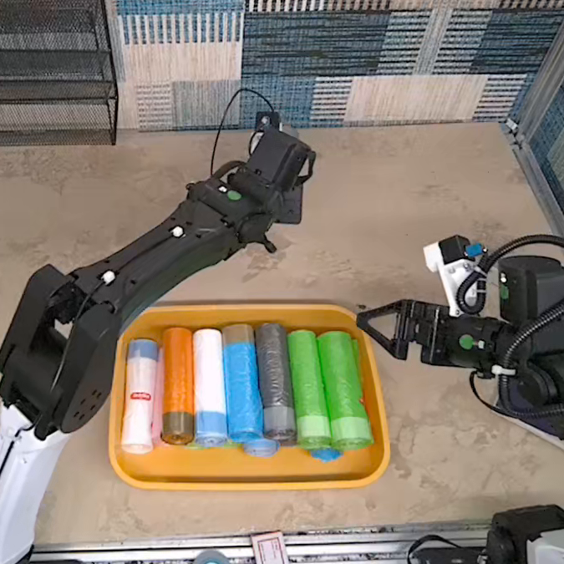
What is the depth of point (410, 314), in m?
0.690
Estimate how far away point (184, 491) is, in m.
0.821
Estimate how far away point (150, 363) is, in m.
0.888
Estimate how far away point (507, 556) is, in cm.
67.0
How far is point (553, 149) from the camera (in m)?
1.181
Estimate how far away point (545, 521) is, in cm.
66.6
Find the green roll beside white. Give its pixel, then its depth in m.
(312, 414), 0.811 m
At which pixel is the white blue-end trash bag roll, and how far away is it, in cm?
(209, 355), 86.1 cm
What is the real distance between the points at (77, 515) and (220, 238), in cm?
43.6
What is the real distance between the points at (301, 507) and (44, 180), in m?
0.693
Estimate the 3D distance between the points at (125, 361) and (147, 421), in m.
0.092
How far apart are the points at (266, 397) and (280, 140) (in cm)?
34.2
